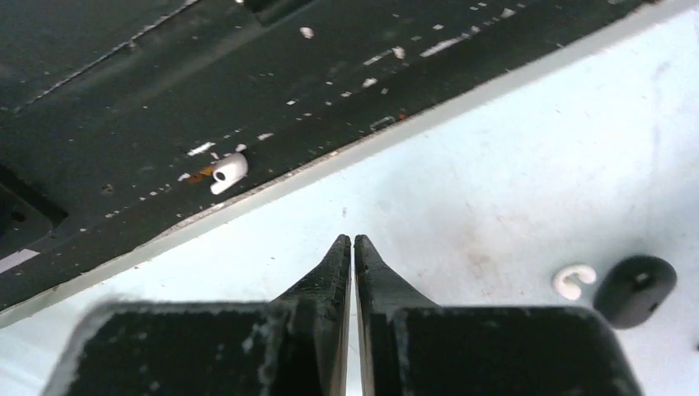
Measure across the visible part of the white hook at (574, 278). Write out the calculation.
Real size ≈ 2.8 cm
Edge pixels: (559, 294), (588, 265)
Size in the image = sqrt((588 - 559)^2 + (294 - 265)^2) = 41 px
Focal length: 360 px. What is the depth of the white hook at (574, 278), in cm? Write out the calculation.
Depth = focal length * real size / size in the image = 360 * 2.8 / 41 = 24.6 cm
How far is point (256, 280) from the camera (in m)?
0.226
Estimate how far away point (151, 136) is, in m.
0.160
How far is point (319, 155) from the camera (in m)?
0.193
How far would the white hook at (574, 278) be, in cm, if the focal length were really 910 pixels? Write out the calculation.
Depth = focal length * real size / size in the image = 910 * 2.8 / 41 = 62.1 cm
